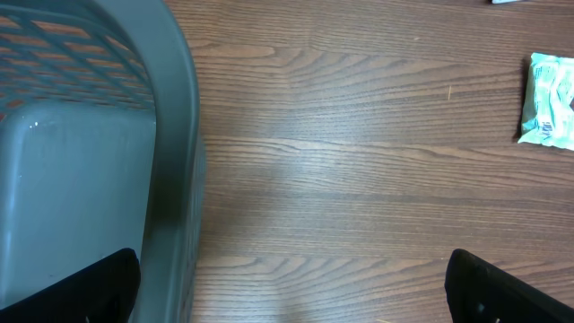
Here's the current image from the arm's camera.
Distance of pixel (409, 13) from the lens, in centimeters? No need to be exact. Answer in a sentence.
The estimated depth of pixel (409, 13) from the camera is 41 centimeters.
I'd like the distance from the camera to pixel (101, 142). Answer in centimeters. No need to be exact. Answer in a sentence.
Looking through the camera, pixel (101, 142) is about 36 centimeters away.
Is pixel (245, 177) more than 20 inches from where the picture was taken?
no
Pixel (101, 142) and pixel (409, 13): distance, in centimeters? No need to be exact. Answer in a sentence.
Between pixel (101, 142) and pixel (409, 13), the distance is 45 centimeters.
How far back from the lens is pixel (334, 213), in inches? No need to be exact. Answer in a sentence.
Relative to the camera, pixel (334, 213) sits at a depth of 16 inches.
